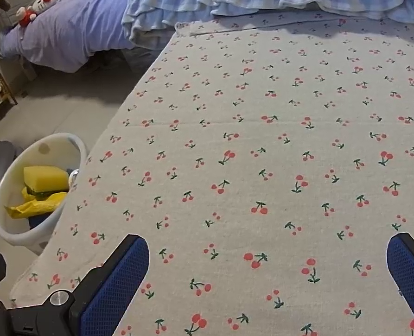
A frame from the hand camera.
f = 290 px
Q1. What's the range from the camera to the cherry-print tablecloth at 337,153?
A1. About 246 millimetres

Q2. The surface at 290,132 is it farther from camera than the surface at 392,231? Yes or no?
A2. Yes

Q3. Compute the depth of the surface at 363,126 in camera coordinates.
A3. About 258 millimetres

